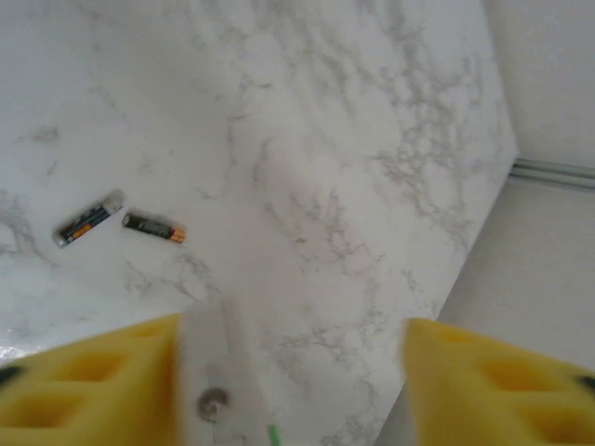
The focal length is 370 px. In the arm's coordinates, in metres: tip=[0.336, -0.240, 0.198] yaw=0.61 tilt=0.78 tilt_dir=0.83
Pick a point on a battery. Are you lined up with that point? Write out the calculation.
Battery: pixel (94, 216)
Spot straight below the gripper: (89, 190)
Offset right in the image: about -0.003 m
Offset up in the image: about -0.014 m
Image right, in the arm's axes = (cos(yaw), sin(yaw)) = (cos(0.61), sin(0.61)) = (0.820, 0.573)
Image up, in the arm's axes = (-sin(yaw), cos(yaw)) = (-0.573, 0.820)
Move = offset right * image right + offset up * image up = -0.003 * (0.820, 0.573) + (-0.014) * (-0.573, 0.820) = (0.006, -0.013) m
Target = tip + move = (0.336, -0.240) + (0.006, -0.013) = (0.342, -0.253) m
Length of the move = sqrt(0.006^2 + (-0.013)^2) = 0.014 m
Lined up (within 0.02 m)? 0.014 < 0.02, so yes
